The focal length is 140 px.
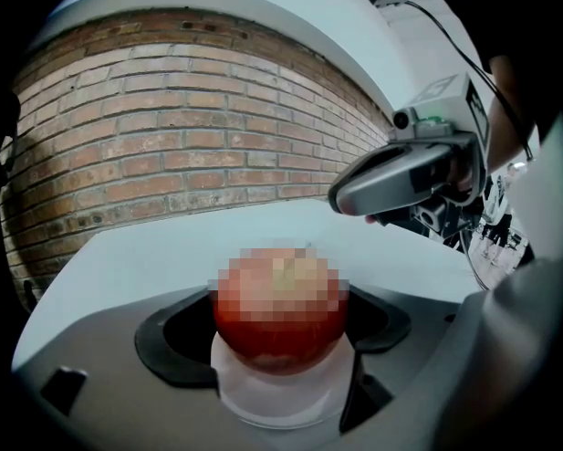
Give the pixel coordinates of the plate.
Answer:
(282, 403)

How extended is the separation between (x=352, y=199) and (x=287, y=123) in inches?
19.95

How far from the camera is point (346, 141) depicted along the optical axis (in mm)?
655

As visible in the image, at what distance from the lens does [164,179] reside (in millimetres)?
299

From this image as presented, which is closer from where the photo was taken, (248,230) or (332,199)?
(332,199)

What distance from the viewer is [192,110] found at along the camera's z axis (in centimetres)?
27.0

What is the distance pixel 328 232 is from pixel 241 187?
12.08 inches

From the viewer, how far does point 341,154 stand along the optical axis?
2.195ft

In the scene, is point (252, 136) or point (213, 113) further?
point (252, 136)

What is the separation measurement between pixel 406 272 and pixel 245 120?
1.826 ft

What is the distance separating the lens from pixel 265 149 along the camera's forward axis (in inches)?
17.06

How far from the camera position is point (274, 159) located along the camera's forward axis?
0.47 metres

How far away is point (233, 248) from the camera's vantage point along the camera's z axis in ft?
0.79

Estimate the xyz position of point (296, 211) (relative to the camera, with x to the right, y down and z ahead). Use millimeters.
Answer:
(49, -48, 459)

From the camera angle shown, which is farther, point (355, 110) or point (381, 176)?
point (355, 110)

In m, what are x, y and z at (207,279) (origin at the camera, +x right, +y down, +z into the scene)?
(-0.099, 0.073, 0.165)

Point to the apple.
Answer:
[279,308]

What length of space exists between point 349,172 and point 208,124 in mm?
414

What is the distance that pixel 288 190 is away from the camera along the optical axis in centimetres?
54.9
